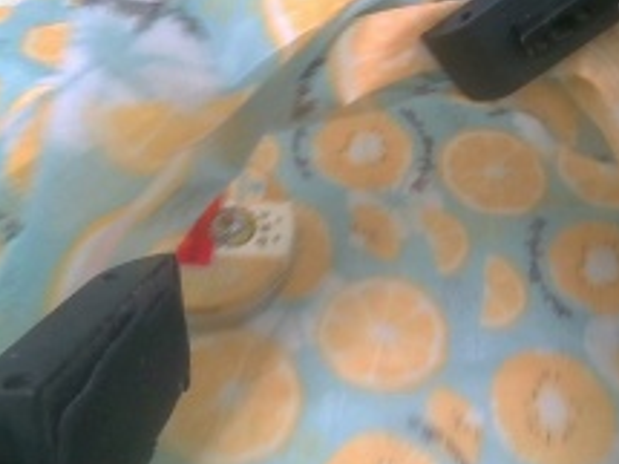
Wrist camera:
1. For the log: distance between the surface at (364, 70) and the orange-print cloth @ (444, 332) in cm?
approximately 13 cm
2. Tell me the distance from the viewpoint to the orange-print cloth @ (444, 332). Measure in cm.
approximately 24 cm
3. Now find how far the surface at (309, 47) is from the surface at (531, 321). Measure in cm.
approximately 15 cm
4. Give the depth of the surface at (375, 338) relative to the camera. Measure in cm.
approximately 24 cm
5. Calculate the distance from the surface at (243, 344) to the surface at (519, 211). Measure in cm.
approximately 13 cm
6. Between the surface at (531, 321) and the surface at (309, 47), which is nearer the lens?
the surface at (309, 47)
